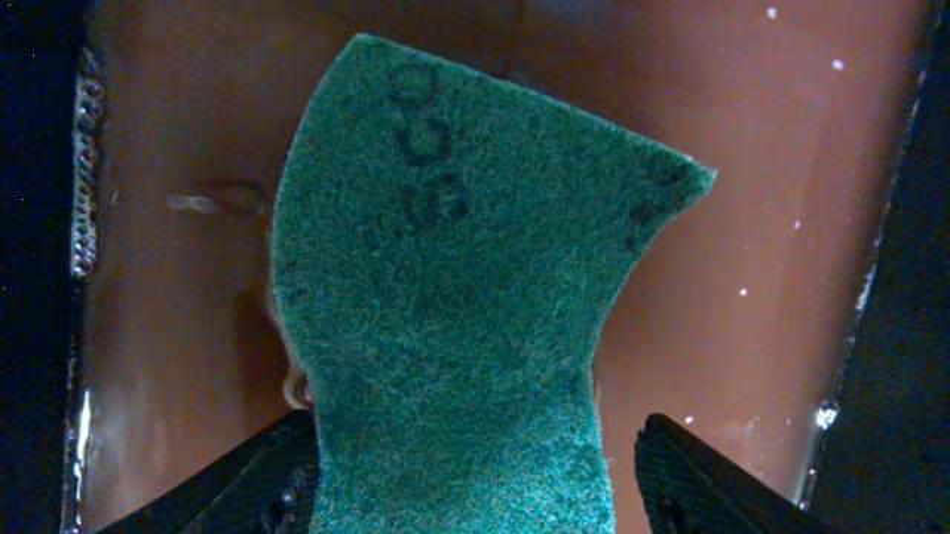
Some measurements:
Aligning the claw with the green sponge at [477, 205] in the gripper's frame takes 0.1 centimeters right and 4.6 centimeters up.
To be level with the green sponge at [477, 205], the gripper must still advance 0.7 centimeters.
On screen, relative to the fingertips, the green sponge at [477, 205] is higher.
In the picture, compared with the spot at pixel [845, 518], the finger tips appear higher.
